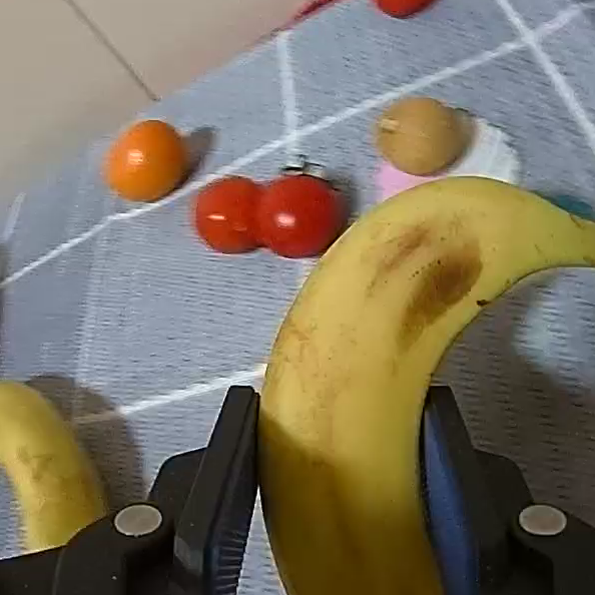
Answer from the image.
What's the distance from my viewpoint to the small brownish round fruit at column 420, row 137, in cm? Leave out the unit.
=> 19.3
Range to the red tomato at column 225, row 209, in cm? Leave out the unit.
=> 21.7
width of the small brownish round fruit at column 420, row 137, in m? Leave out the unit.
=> 0.029
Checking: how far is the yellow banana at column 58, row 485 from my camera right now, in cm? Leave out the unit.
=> 16.8
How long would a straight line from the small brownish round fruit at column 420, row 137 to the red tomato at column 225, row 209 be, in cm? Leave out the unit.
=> 7.3
